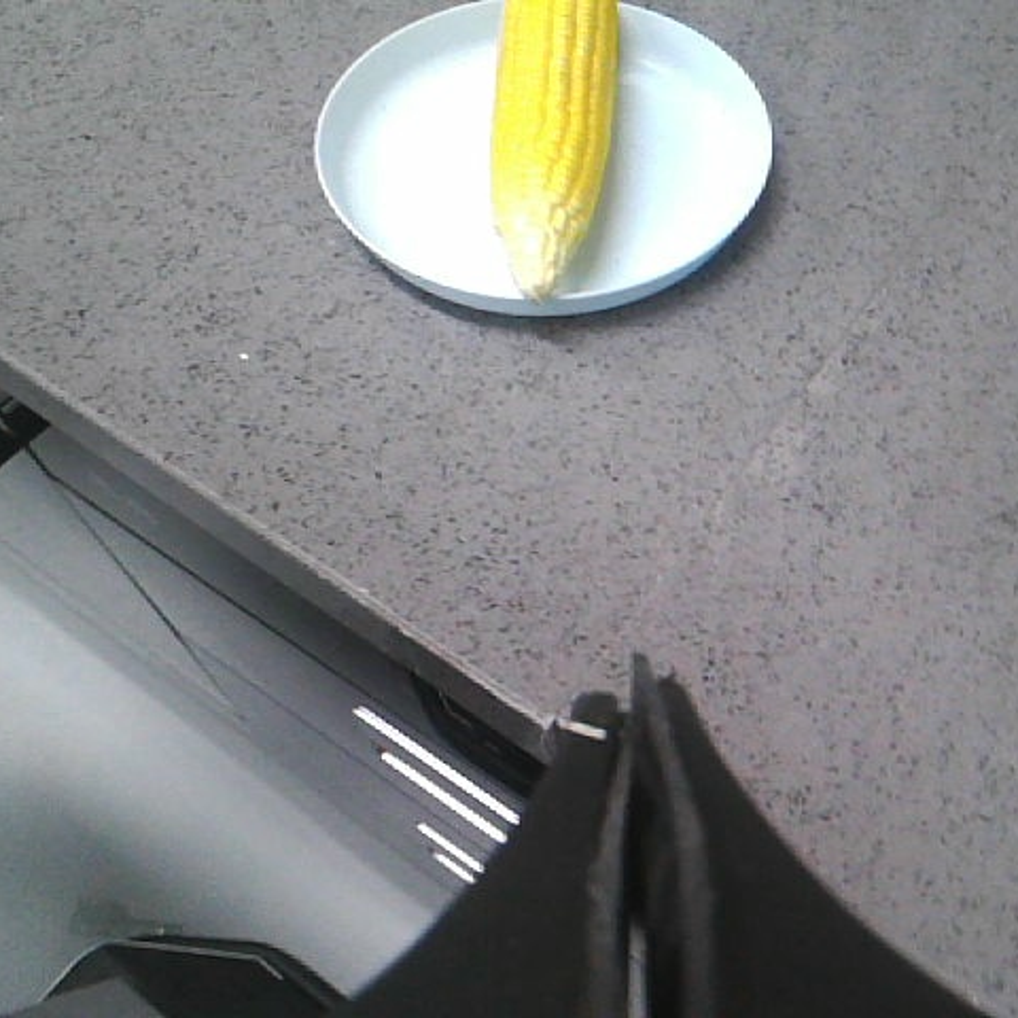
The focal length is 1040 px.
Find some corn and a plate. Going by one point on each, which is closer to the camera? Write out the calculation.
Corn: at (550, 132), depth: about 38.4 cm
Plate: at (677, 170), depth: about 44.1 cm
Depths: 38.4 < 44.1
Closer: corn
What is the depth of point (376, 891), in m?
1.10
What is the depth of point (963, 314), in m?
0.41
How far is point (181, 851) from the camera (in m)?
1.12
